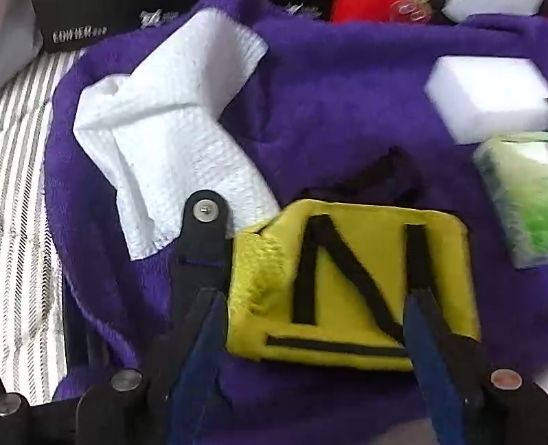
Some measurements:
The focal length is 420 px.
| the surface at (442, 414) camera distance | 7.8 cm |
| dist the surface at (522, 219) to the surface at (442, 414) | 14.8 cm |
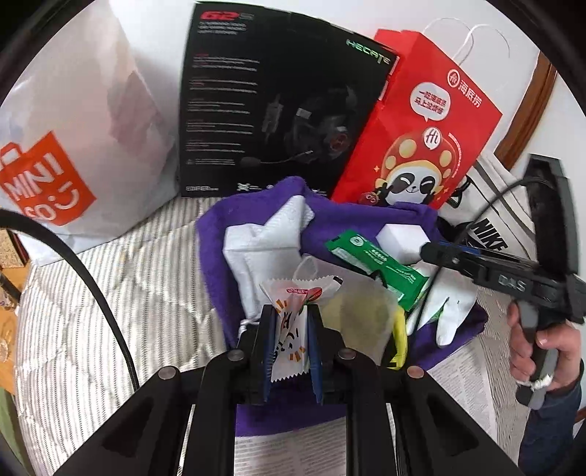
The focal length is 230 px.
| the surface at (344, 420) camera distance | 15.2 cm |
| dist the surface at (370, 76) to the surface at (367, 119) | 5.7 cm |
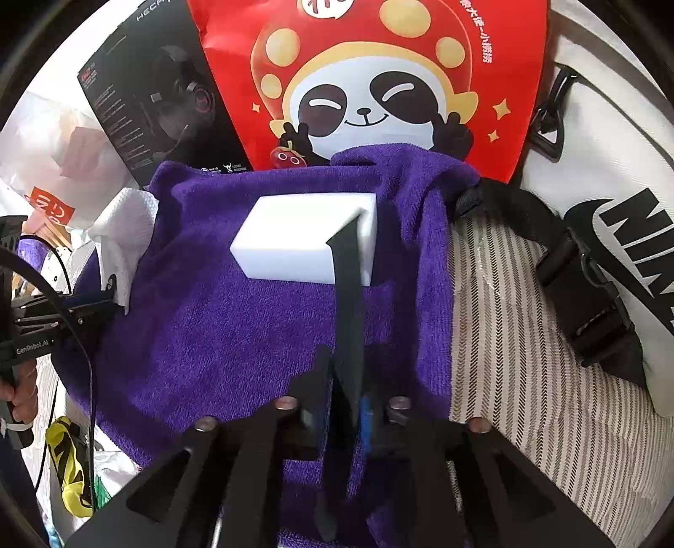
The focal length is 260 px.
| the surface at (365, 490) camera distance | 9.2 cm |
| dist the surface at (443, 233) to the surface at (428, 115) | 8.2 cm |
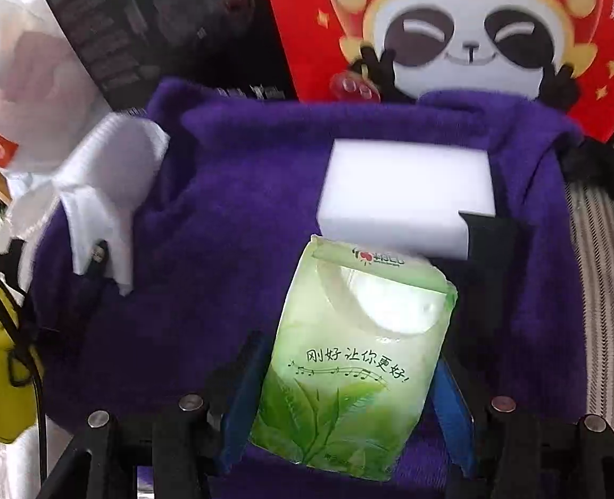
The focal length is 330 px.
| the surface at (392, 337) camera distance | 9.5 cm |
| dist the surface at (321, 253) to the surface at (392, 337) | 3.5 cm |
